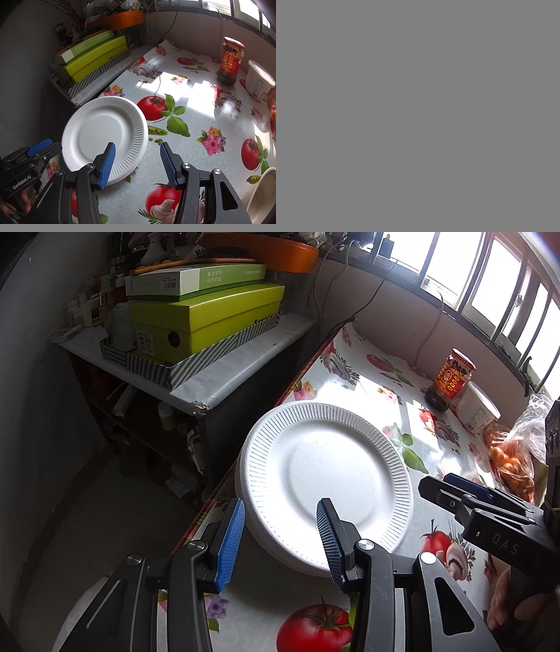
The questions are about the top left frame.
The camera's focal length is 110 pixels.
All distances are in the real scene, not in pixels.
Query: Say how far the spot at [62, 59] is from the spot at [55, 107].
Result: approx. 47.2 centimeters
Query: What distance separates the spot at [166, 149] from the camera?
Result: approx. 9.9 centimeters
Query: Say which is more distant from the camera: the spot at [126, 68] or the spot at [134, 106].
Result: the spot at [126, 68]
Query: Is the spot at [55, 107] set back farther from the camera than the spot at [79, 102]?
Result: yes
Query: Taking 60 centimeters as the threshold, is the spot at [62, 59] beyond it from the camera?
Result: no
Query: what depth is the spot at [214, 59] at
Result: approx. 33.5 centimeters
